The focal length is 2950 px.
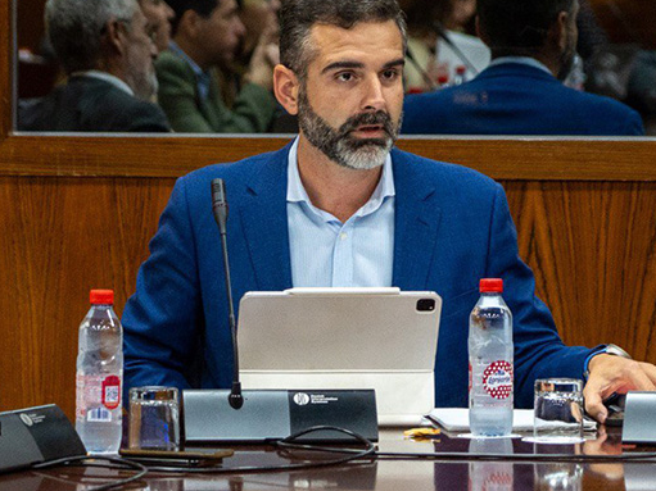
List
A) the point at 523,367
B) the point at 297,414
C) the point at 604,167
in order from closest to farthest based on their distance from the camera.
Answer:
the point at 297,414, the point at 523,367, the point at 604,167

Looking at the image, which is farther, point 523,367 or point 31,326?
point 31,326

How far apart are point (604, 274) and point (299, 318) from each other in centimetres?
343

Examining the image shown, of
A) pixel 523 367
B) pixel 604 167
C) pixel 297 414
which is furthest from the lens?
pixel 604 167

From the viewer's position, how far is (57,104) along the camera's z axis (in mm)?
7874

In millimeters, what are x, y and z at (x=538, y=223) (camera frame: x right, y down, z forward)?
(548, -57, 7666)

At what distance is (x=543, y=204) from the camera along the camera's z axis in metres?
7.67

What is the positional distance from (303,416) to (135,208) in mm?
3462

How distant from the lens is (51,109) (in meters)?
7.85

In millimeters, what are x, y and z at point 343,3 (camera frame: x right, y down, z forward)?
(29, -450, 5470)

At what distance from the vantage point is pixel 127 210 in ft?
25.2

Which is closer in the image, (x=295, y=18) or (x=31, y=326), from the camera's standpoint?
(x=295, y=18)

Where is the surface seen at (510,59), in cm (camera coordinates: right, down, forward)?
(50, -51, 805)

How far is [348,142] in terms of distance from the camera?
5.39 metres

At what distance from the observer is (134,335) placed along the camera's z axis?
17.4 feet

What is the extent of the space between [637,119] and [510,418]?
12.1 ft

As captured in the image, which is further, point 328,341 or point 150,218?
point 150,218

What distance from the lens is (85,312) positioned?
7673 millimetres

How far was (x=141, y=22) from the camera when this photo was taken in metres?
8.28

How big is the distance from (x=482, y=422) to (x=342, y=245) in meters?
1.14

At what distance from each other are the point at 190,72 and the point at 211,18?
0.32 m

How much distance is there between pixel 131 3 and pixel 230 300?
4.30 meters

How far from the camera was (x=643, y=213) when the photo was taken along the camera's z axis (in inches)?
302
